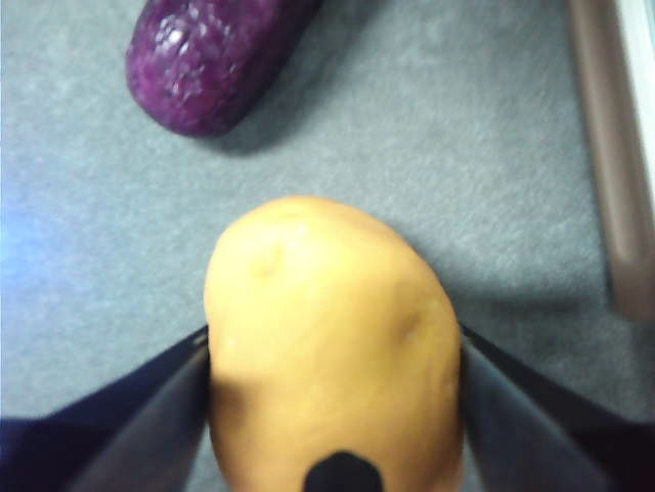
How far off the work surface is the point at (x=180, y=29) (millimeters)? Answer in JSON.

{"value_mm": 34}

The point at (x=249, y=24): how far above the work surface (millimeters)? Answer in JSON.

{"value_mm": 33}

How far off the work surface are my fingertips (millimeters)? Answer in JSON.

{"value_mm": 16}

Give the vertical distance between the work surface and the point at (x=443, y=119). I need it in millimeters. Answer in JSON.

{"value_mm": 0}

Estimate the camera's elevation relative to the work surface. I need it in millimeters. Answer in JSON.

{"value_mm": 151}

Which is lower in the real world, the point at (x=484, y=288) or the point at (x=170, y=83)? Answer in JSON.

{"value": "point at (x=484, y=288)"}

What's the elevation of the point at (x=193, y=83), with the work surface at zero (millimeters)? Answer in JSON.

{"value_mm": 31}

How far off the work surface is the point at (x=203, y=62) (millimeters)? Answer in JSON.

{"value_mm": 33}

